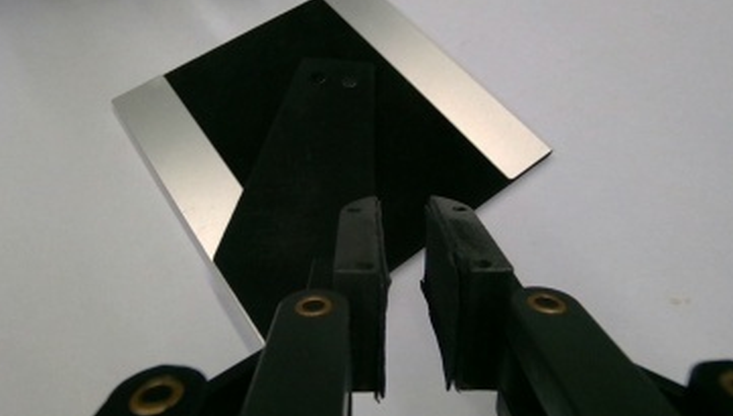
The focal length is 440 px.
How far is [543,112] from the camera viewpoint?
0.743 feet

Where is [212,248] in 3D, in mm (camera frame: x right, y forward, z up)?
(-67, 193, -18)

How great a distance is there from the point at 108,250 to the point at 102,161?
0.158 feet

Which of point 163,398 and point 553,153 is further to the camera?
point 553,153

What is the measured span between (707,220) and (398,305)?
14.8 centimetres

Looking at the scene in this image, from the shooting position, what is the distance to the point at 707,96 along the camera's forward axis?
23.2 centimetres

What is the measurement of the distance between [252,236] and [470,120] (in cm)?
11.9

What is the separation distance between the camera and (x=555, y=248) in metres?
0.196

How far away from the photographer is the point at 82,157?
215 mm

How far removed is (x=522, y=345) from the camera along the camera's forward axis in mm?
65

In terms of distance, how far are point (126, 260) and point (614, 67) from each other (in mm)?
265

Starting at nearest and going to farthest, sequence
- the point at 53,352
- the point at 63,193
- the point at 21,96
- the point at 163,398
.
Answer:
the point at 163,398 < the point at 53,352 < the point at 63,193 < the point at 21,96

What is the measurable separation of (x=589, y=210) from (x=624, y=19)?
0.132 m

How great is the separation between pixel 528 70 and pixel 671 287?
0.127 metres

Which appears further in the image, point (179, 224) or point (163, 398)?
point (179, 224)

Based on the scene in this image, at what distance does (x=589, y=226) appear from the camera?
20.0cm

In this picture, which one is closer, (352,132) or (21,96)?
(352,132)

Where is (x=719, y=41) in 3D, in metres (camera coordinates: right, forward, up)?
(0.201, 0.249, 0.095)

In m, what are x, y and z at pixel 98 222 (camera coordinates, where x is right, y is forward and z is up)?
(-0.123, 0.200, -0.006)

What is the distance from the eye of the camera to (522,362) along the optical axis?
6.5cm

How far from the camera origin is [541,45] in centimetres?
24.6

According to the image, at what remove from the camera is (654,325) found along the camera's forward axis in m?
0.181

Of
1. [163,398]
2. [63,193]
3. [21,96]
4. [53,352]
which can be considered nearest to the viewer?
[163,398]
